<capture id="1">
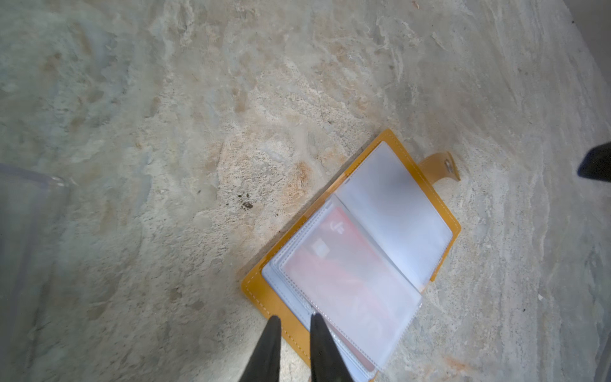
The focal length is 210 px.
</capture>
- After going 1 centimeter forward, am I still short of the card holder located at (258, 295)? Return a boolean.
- True
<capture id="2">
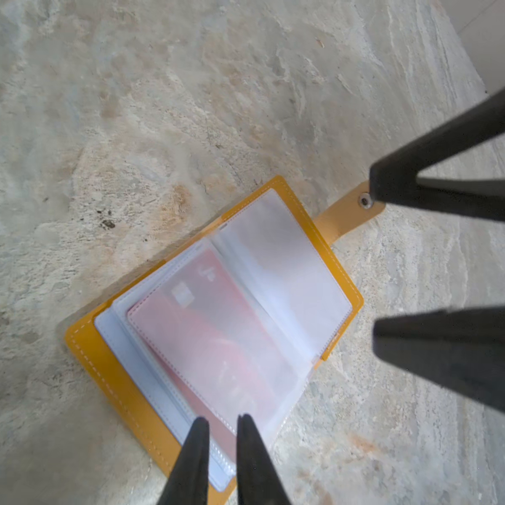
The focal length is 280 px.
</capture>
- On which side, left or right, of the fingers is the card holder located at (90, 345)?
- Left
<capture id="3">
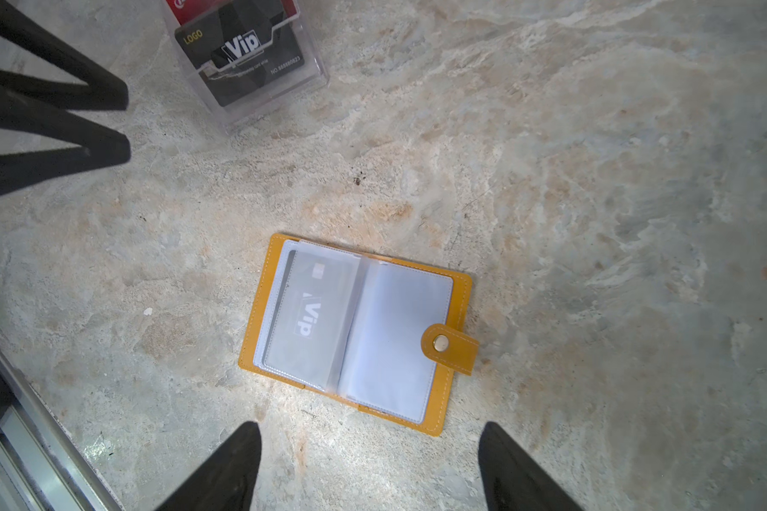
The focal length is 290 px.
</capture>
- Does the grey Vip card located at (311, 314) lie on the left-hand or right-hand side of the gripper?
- Left
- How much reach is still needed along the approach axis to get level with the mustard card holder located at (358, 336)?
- Roughly 10.6 centimeters
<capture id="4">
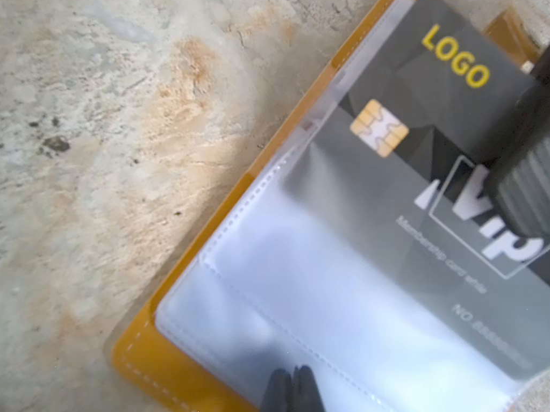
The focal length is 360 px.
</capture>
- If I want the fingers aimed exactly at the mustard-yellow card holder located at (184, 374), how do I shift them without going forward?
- Left by 2.6 centimeters, then up by 0.4 centimeters
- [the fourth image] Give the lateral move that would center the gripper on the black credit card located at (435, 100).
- Right by 3.1 centimeters
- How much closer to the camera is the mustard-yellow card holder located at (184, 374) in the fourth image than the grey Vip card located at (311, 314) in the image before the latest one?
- 12.3 centimeters
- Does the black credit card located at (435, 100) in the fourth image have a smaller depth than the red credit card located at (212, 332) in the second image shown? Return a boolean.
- True
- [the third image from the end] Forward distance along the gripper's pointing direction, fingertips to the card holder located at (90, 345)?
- Roughly 3.8 centimeters
